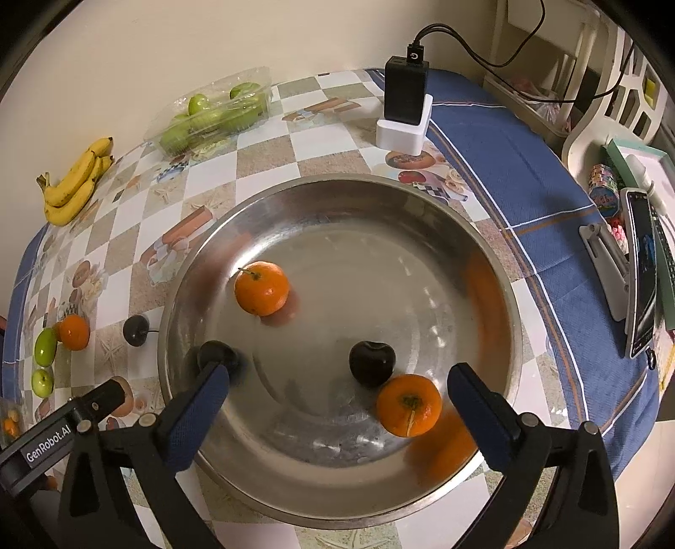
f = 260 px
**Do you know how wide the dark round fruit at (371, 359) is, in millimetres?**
roughly 26 millimetres

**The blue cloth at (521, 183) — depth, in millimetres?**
Maybe 211 millimetres.

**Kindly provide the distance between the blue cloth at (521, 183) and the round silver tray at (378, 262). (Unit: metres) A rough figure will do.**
I get 0.20 metres.

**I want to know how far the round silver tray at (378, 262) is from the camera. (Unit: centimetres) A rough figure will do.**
The round silver tray at (378, 262) sits about 19 centimetres away.

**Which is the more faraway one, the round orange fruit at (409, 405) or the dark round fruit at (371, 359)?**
Farther: the dark round fruit

